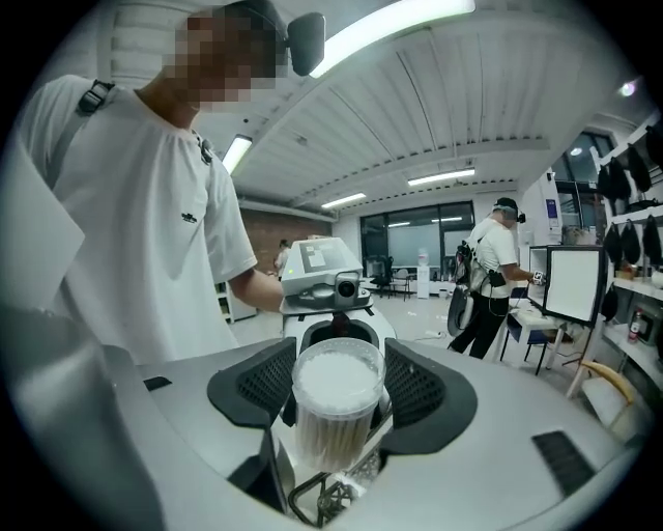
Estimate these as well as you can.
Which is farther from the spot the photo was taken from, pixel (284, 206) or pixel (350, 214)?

Pixel (350, 214) is further away.

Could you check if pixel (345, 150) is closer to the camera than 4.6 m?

Yes

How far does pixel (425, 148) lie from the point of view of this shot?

About 2.0 m from the camera.

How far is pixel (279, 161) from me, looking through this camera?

Its depth is about 2.4 m.

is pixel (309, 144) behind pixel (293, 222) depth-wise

No

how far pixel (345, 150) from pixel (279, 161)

My estimate is 1.2 m.

